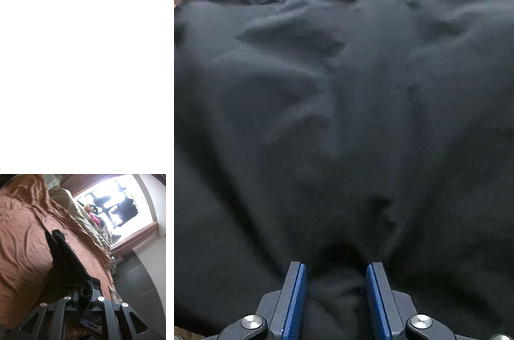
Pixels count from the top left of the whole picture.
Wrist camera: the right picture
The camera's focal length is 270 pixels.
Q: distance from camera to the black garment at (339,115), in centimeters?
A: 14.9
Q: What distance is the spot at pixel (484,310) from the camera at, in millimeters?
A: 104
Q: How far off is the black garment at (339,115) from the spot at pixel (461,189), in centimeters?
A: 7.3
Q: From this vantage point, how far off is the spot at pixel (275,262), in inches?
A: 4.8
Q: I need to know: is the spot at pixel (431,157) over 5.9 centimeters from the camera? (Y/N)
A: Y
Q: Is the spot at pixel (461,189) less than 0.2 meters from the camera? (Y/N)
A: Y
